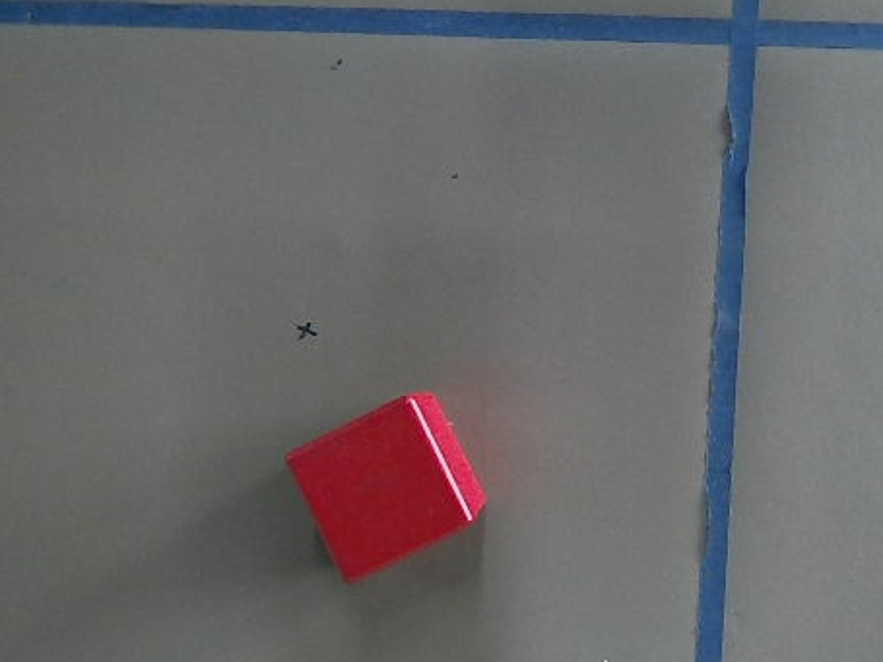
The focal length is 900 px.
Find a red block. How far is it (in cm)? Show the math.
Position in the image: (389, 482)
Edges: (355, 419), (419, 548)
Size in pixels = sqrt((419 - 355)^2 + (548 - 419)^2) = 144 px
Actual size: about 4.9 cm
Depth = focal length * actual size / size in pixels = 900 * 4.9 / 144 = 30.6 cm
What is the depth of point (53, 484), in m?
0.361
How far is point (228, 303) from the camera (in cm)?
35.6
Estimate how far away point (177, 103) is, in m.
0.357
